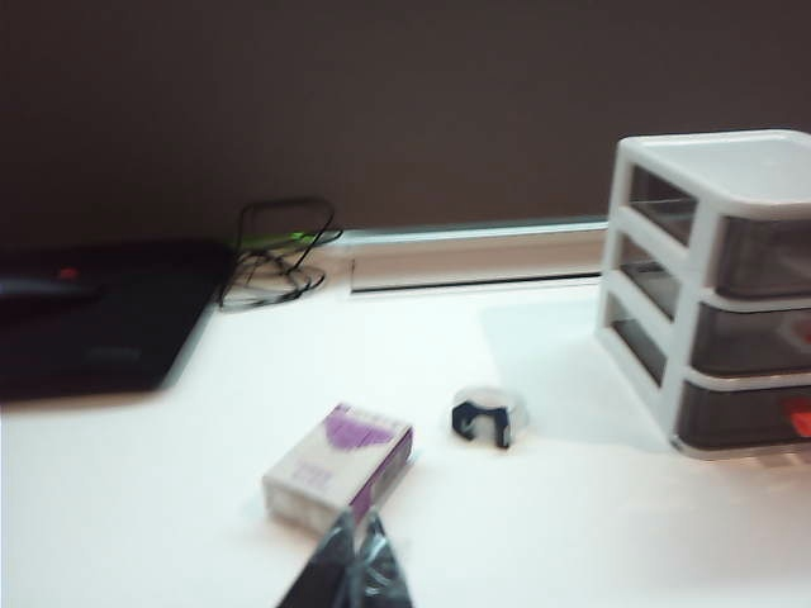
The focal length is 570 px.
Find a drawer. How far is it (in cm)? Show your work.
Position in the image: (659, 253)
Edge pixels: (704, 134), (704, 457)
Apparent size = 457 − 134 = 323 px
Physical size ≈ 21.5 cm
Distance = focal length × physical size / apparent size = 570 × 21.5 / 323 = 37.9 cm
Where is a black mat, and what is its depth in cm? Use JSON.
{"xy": [89, 318], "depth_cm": 49.8}
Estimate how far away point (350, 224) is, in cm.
67.8
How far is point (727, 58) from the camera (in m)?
0.599
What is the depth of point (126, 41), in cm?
57.1
